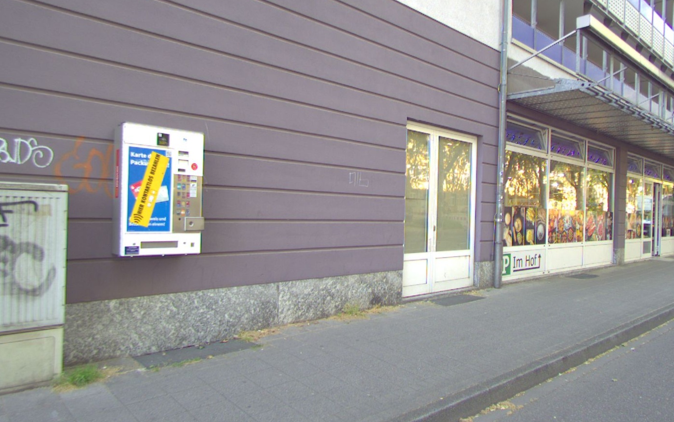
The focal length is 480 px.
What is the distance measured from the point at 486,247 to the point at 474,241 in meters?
0.22

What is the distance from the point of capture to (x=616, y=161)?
12362 mm

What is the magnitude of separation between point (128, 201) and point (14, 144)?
85 cm

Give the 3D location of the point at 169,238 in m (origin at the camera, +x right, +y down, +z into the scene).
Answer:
(-1.40, 0.22, 4.08)

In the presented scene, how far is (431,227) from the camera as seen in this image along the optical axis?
7.14 meters

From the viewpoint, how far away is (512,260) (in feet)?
28.7

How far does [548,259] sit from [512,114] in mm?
2978

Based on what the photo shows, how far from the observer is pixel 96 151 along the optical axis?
3926 mm

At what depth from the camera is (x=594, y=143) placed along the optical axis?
38.4 ft

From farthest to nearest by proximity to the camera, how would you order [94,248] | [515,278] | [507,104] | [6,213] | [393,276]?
[515,278]
[507,104]
[393,276]
[94,248]
[6,213]

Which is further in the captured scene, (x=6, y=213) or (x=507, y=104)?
(x=507, y=104)

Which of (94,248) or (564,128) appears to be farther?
(564,128)

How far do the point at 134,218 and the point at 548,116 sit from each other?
8.20 meters

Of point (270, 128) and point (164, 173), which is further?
point (270, 128)

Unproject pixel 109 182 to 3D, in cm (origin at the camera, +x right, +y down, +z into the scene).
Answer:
(-187, -22, 402)

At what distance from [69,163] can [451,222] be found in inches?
214

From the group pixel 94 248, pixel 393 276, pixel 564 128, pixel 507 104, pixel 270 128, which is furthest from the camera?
pixel 564 128

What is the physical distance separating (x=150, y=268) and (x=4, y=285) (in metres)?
1.13

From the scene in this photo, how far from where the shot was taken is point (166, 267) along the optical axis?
14.2 ft

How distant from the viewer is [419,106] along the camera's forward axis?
669 centimetres

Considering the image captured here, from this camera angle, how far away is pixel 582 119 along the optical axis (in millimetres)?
10171

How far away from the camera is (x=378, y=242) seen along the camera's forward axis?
6.17 metres

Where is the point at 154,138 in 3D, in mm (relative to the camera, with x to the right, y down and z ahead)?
(-1491, -573, 3991)
